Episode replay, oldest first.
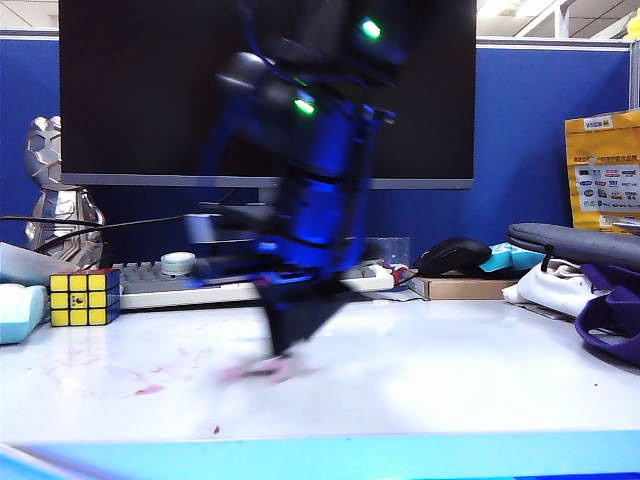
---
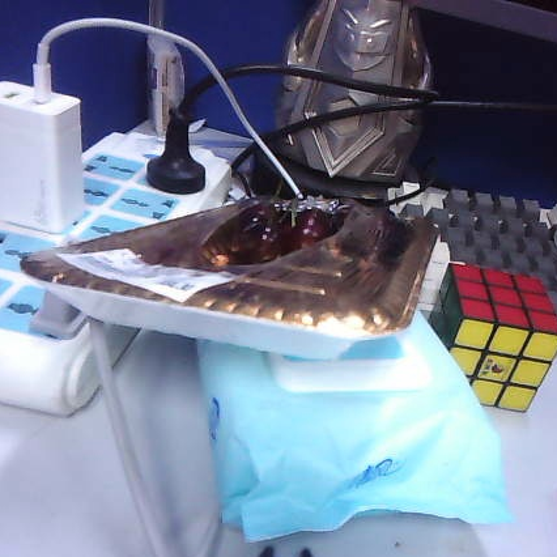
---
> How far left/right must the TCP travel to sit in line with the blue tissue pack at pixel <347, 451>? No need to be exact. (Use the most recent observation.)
1 centimeter right
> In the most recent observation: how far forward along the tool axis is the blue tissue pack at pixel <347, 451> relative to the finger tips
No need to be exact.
11 centimeters
